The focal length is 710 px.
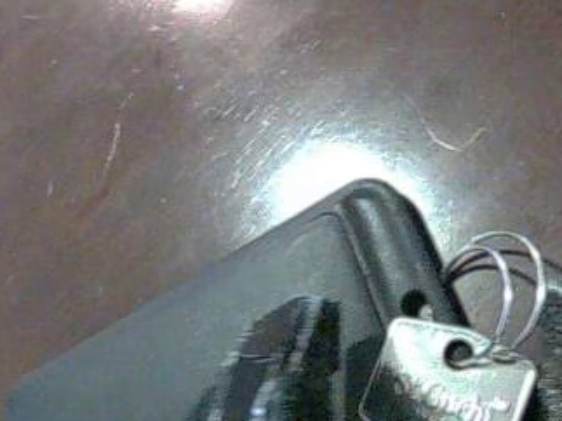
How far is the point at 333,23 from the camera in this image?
15.4 centimetres

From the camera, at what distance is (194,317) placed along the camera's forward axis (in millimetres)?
142

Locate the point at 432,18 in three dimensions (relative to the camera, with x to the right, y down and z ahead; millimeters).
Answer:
(30, -38, 140)

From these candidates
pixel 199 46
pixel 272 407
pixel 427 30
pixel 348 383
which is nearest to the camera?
pixel 272 407

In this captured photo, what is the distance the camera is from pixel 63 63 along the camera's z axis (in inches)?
7.89

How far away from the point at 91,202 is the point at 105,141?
0.016 metres

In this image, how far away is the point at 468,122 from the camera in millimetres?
130

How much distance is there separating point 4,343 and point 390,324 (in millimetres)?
105

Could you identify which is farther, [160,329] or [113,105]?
[113,105]

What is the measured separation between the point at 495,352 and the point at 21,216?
0.134 m

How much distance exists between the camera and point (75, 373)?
159 millimetres

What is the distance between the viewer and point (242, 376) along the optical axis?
0.088 meters

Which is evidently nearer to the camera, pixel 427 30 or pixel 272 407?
pixel 272 407

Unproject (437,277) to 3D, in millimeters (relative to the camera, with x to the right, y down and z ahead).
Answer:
(27, 11, 119)

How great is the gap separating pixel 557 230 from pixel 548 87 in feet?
0.087

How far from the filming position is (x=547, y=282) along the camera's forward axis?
11.2 centimetres

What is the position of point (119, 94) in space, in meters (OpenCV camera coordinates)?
(-0.040, -0.029, 0.185)

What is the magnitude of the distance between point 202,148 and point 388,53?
0.048 meters

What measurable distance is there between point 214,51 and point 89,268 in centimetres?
5.9

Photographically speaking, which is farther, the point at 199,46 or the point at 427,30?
the point at 199,46

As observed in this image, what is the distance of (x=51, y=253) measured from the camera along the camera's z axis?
180 mm

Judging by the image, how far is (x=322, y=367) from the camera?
0.096m

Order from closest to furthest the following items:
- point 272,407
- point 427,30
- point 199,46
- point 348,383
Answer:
point 272,407, point 348,383, point 427,30, point 199,46
